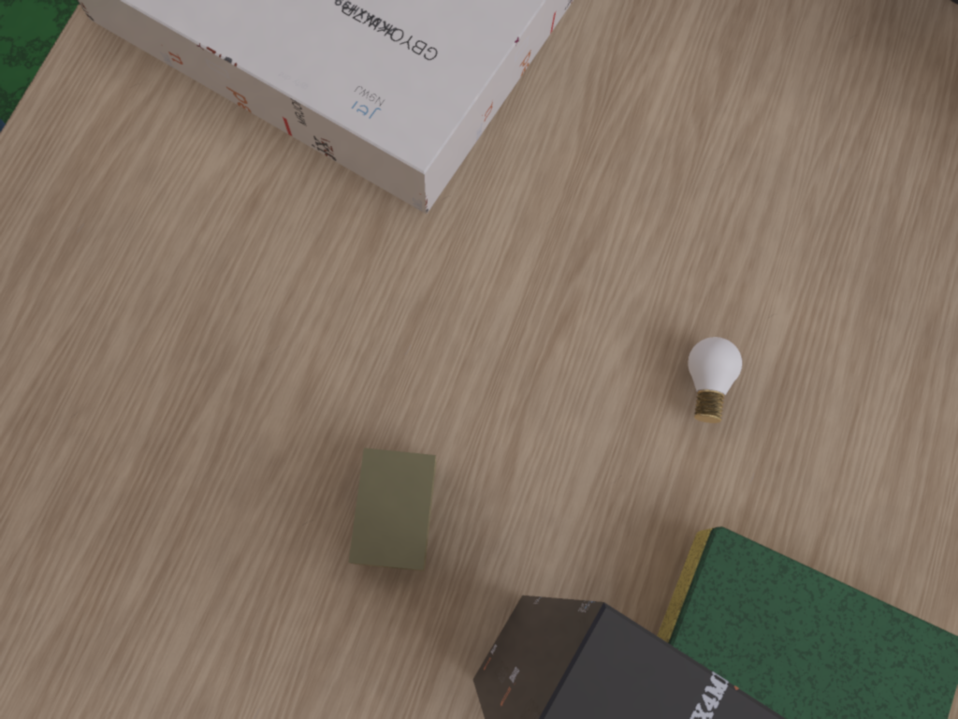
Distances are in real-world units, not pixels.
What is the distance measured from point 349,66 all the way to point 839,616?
12.06 inches

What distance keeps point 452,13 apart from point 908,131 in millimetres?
235

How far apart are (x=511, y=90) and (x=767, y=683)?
0.290 meters

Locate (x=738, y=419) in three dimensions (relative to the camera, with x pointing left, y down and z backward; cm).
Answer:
(-11.7, 2.7, -37.2)

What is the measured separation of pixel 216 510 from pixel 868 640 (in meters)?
0.269

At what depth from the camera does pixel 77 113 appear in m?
0.400

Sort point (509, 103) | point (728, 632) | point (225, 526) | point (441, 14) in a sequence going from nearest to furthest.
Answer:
1. point (728, 632)
2. point (225, 526)
3. point (441, 14)
4. point (509, 103)

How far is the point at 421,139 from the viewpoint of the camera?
0.358 m

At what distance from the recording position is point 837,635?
323 millimetres

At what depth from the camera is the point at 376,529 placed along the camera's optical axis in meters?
0.329

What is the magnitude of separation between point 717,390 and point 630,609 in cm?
10.0

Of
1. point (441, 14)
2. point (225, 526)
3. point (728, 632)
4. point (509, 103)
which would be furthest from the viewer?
point (509, 103)

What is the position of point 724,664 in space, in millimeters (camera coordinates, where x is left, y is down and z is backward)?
(-94, 117, -318)

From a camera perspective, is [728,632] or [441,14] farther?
[441,14]

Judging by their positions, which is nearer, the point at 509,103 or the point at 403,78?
the point at 403,78

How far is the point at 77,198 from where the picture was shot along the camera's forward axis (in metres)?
0.388

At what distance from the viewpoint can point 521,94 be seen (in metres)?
0.412

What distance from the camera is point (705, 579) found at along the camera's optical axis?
0.326 metres

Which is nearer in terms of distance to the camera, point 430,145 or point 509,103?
point 430,145

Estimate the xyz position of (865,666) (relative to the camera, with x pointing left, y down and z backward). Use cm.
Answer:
(-14.9, 11.8, -32.0)

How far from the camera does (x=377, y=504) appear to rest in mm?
332

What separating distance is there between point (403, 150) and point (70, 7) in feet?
3.904

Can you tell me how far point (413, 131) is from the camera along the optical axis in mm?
359
